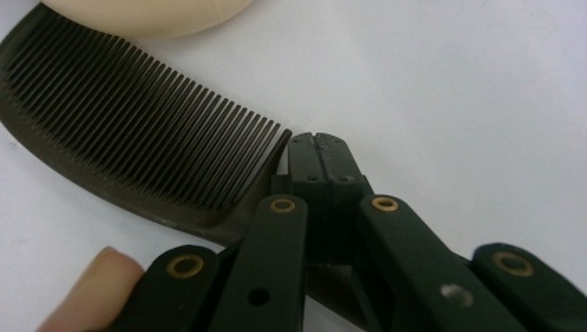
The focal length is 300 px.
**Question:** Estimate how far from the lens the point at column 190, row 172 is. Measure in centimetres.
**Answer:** 9.4 centimeters

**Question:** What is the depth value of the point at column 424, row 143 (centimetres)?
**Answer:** 12.0 centimeters

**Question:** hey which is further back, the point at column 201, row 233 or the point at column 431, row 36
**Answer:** the point at column 431, row 36

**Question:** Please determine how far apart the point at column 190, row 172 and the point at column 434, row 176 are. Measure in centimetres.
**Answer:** 9.2 centimeters

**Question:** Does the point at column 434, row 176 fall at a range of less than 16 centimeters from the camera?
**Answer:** yep

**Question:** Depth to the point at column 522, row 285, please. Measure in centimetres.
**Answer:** 5.3 centimeters

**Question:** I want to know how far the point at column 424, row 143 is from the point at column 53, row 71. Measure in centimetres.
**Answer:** 13.3 centimeters

